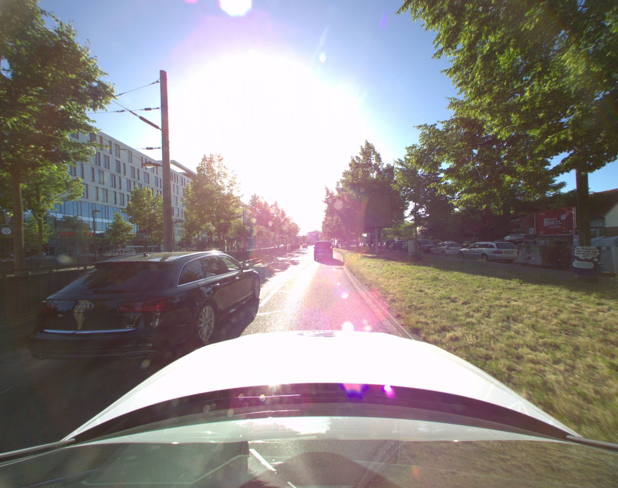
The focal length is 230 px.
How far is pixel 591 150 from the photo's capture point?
4268mm

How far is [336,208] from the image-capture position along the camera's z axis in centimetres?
3343

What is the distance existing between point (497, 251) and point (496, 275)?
9199mm

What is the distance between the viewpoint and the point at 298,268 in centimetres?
1518

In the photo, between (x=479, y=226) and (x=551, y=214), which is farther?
(x=479, y=226)

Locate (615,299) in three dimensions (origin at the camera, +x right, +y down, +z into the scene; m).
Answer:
(6.20, 1.15, 4.73)

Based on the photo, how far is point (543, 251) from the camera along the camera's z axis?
1112cm

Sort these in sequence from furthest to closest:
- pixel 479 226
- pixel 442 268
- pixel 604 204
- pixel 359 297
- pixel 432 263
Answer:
pixel 479 226
pixel 604 204
pixel 432 263
pixel 442 268
pixel 359 297

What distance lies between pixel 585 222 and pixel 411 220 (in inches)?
394

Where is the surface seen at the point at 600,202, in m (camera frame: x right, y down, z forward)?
(27.74, -3.79, 22.31)

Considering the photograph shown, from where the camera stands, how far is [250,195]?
23.7 metres

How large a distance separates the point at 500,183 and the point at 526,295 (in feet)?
9.96

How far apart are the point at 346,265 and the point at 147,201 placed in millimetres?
21945

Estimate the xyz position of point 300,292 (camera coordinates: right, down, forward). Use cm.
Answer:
(-42, 158, 739)

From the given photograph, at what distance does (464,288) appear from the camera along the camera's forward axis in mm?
6433

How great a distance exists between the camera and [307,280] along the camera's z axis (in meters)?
9.99

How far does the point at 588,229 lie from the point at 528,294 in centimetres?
366

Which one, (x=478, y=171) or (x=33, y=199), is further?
(x=33, y=199)

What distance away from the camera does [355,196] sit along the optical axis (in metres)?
23.2

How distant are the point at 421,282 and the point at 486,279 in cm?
207

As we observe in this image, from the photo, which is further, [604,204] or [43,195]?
[604,204]

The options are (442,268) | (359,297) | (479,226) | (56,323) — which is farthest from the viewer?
(479,226)

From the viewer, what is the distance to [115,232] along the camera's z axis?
3300 centimetres
